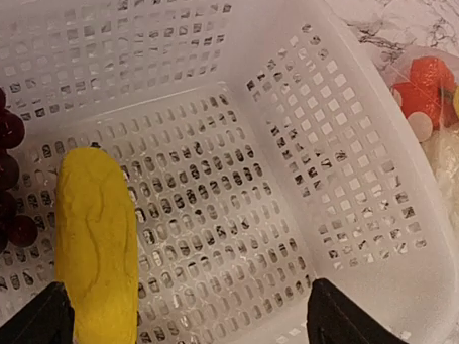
Query: Would a 110 millimeters advance of the TCP along its approach vector fall short of the white basket at pixel (263, 143)? Return a boolean.
Result: true
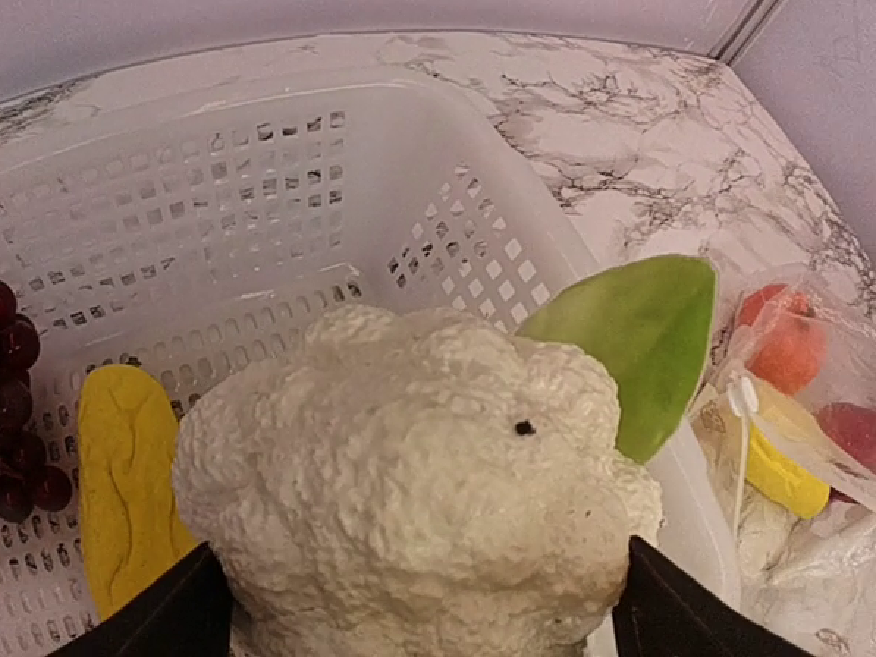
Query: Would a 63 millimeters advance of the TCP along its approach vector fall short of the white basket at pixel (176, 232)? Return a boolean.
Result: true
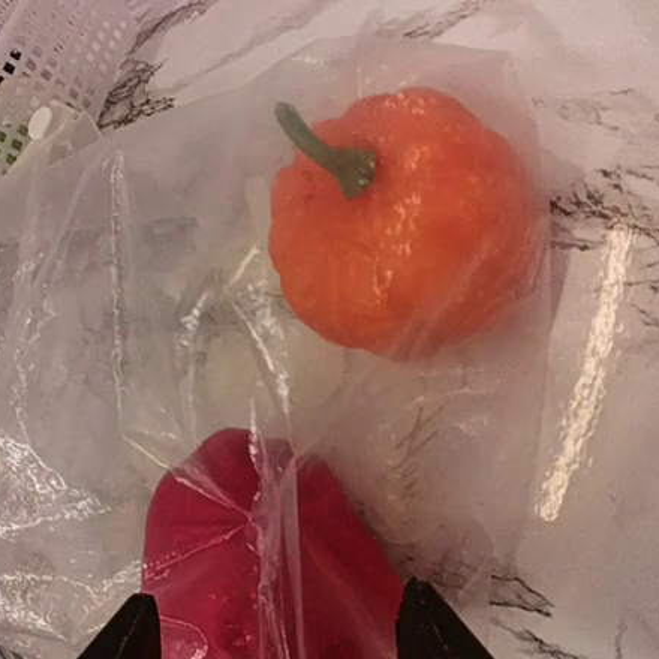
Query: Would a 200 millimeters advance of the TCP along its approach vector fall short of the white basket at pixel (59, 51)? Return a boolean.
Result: true
